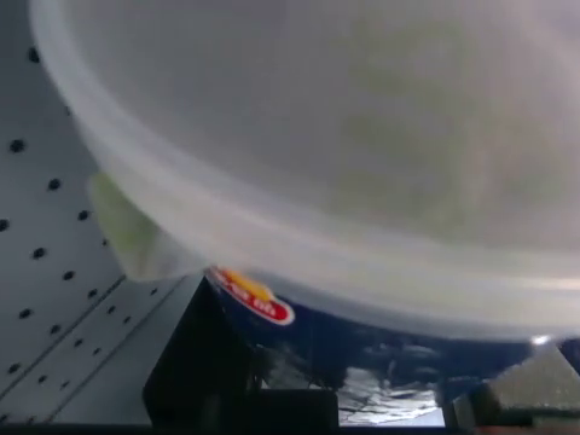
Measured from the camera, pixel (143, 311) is 27.7cm away.
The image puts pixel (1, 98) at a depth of 14.4cm.
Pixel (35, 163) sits 16.6cm from the camera.
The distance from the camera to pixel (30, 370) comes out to 22.3cm.
